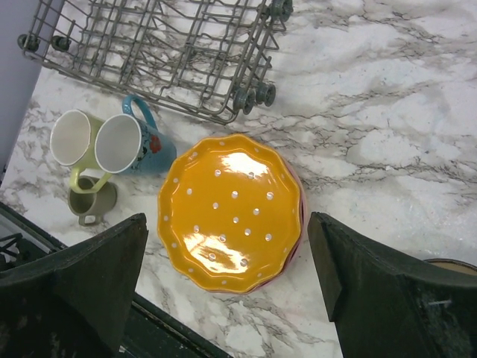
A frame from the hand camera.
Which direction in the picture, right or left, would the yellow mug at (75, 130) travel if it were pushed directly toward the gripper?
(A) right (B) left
(A)

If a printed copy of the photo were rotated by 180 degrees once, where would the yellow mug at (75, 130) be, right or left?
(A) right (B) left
(A)

